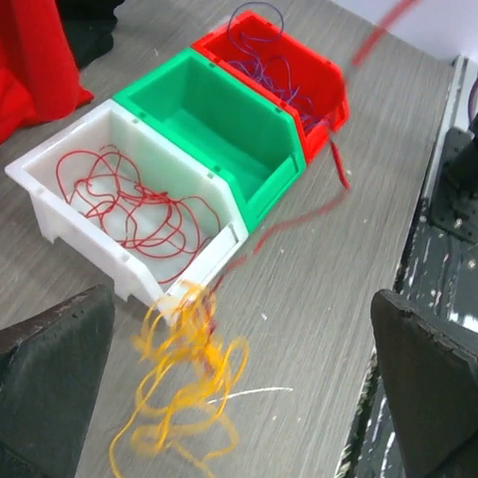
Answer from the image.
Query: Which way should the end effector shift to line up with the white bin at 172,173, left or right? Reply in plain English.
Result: Left, I think.
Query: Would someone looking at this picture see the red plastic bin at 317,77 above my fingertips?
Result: Yes.
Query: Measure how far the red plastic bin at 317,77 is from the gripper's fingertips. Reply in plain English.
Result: Approximately 44.9 cm.
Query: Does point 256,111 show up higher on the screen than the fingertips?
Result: Yes.
